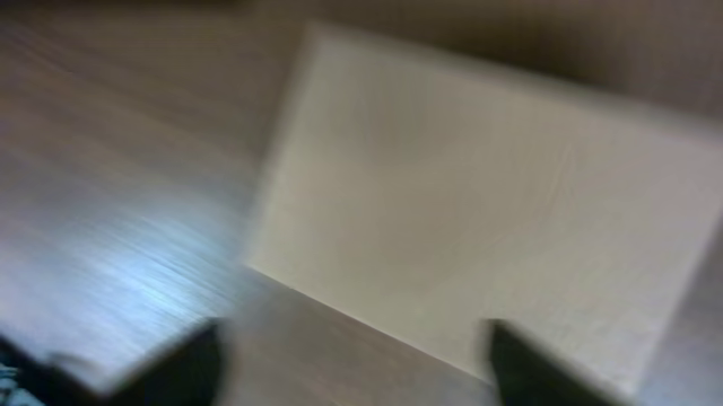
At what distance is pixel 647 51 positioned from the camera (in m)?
0.226

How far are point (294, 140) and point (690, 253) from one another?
0.581ft

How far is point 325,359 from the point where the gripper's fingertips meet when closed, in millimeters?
229

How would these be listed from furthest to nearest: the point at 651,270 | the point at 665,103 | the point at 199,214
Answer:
1. the point at 199,214
2. the point at 665,103
3. the point at 651,270

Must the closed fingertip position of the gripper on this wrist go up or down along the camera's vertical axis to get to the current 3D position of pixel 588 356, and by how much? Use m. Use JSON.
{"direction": "down", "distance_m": 0.031}

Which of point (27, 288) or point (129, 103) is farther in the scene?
point (27, 288)

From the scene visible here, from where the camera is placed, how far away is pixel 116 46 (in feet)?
1.145

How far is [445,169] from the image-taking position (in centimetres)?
16.7

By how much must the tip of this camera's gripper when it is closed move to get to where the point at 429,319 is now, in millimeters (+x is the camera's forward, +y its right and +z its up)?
(78, 34, -21)

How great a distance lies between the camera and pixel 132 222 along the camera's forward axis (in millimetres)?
355

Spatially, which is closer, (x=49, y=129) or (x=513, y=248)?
(x=513, y=248)

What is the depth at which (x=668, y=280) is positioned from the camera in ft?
0.474

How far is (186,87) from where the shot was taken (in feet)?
1.077

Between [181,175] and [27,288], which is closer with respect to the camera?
[181,175]

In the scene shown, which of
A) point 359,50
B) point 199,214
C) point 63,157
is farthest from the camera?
point 63,157

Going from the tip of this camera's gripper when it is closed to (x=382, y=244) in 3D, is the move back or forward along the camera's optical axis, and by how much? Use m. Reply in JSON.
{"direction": "forward", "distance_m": 0.082}

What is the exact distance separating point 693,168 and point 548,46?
136mm

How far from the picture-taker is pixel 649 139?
14.3 centimetres

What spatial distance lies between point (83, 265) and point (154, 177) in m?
0.133

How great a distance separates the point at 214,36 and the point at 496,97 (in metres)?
0.263

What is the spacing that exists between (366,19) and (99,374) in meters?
0.432

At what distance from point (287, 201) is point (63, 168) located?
330 millimetres

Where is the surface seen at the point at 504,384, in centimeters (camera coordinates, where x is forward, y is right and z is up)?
(8.0, 3.2, -4.0)

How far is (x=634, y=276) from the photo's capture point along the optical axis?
14.8 cm

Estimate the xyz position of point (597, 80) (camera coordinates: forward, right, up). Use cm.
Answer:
(23.5, 15.5, 7.9)

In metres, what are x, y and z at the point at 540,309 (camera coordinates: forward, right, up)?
(0.158, 0.079, -0.047)

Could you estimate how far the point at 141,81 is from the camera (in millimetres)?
343
